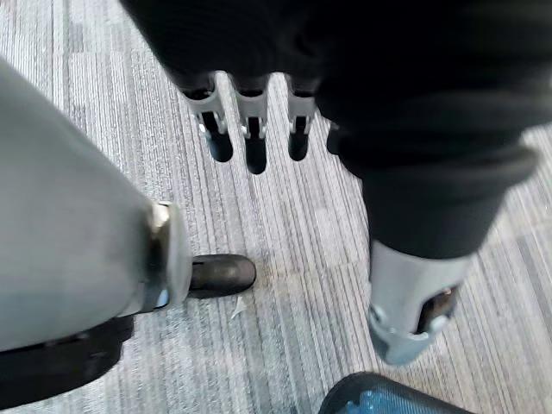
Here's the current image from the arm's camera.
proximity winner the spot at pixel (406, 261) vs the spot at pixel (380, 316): the spot at pixel (406, 261)
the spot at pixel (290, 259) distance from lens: 0.454 m
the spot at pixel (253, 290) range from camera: 0.428 m
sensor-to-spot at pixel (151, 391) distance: 0.369 m
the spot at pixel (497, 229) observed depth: 0.567 m
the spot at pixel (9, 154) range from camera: 0.079 m
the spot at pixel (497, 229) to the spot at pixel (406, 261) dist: 0.664 m
